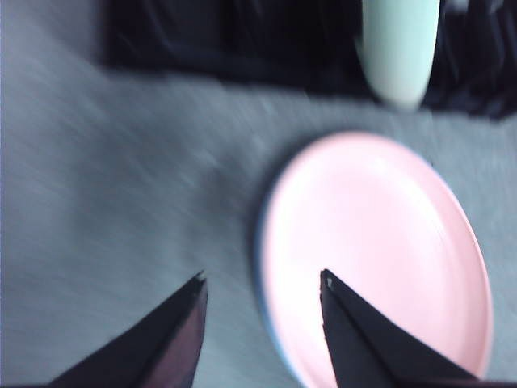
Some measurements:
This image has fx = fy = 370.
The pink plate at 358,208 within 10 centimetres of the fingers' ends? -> Nope.
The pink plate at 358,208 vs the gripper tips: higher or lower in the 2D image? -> Higher.
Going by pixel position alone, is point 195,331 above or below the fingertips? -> Below.
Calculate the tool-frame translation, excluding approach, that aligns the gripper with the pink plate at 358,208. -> Right by 7.5 centimetres and down by 4.3 centimetres.
